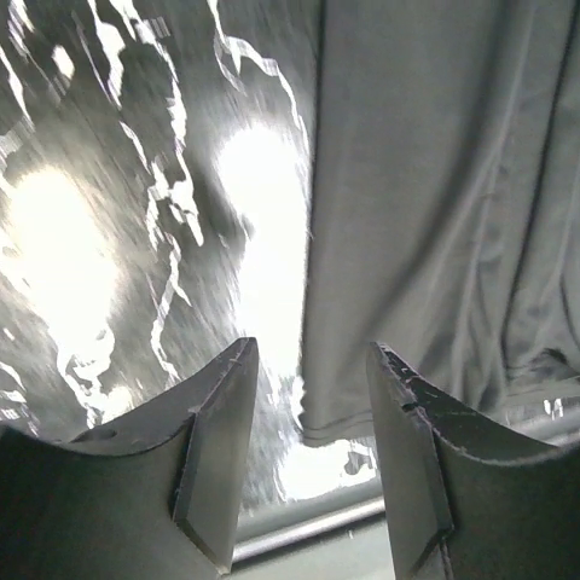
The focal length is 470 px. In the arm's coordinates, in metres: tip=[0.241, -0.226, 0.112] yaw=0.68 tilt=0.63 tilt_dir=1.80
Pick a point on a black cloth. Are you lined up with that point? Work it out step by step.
Black cloth: at (505, 141)
Going straight down, the gripper lands at: (254, 274)
Offset right in the image ≈ 0.142 m
Offset up in the image ≈ 0.068 m
Image right, in the arm's axes = (cos(yaw), sin(yaw)) = (cos(0.68), sin(0.68)) = (0.778, 0.629)
Image up, in the arm's axes = (-sin(yaw), cos(yaw)) = (-0.629, 0.778)
Move = offset right × image right + offset up × image up = 0.142 × (0.778, 0.629) + 0.068 × (-0.629, 0.778) = (0.068, 0.142) m
Goal = tip + move = (0.241, -0.226) + (0.068, 0.142) = (0.309, -0.084) m
Distance to move = √(0.068² + 0.142²) = 0.157 m
Lined up (within 0.02 m)? 0.157 ≥ 0.02, so no
